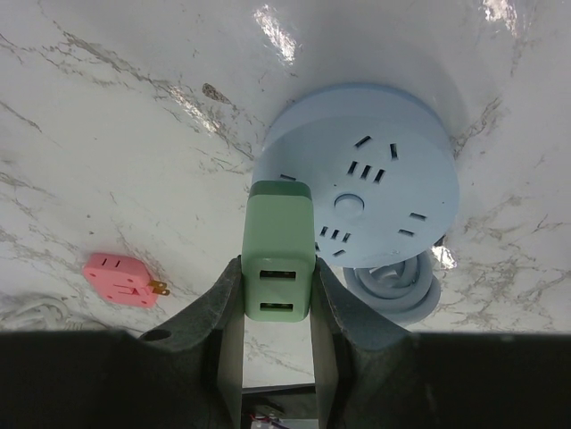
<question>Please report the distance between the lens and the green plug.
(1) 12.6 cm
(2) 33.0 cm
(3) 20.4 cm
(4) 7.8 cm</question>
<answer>(1)</answer>
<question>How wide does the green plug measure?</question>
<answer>2.6 cm</answer>
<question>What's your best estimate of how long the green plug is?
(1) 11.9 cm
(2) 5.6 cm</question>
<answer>(2)</answer>
